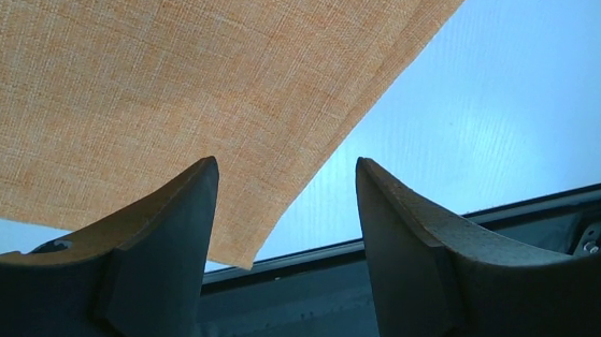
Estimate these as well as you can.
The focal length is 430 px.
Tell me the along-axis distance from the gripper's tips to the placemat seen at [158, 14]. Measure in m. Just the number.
0.094

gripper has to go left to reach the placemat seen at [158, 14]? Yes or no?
Yes

